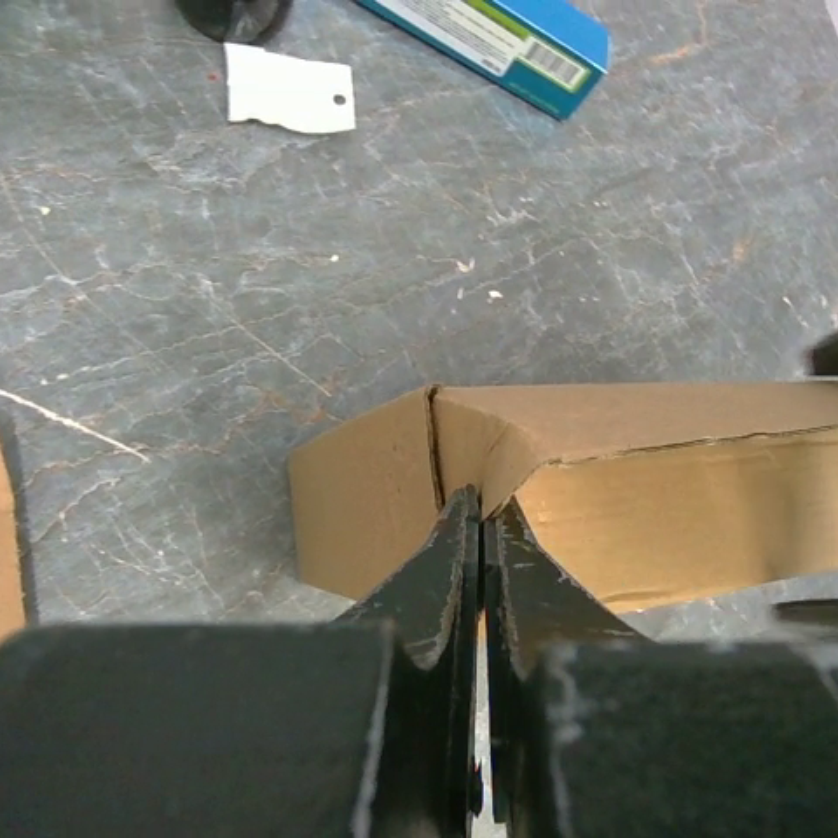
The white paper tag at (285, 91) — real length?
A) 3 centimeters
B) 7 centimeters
B) 7 centimeters
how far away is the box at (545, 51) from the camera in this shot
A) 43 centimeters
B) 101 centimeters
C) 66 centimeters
A) 43 centimeters
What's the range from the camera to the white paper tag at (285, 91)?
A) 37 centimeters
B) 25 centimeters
A) 37 centimeters
